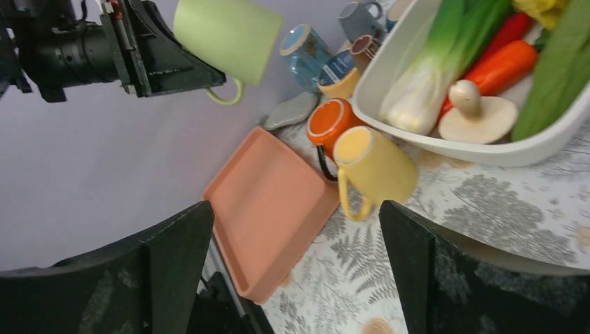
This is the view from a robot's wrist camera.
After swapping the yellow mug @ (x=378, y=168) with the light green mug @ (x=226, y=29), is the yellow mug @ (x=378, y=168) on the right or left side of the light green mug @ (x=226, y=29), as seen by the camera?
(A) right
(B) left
(B)
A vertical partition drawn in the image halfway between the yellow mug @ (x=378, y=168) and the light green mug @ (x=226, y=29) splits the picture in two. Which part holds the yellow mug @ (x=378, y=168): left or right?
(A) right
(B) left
(A)
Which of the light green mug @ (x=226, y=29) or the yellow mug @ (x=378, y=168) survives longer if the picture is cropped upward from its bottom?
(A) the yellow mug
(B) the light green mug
(B)
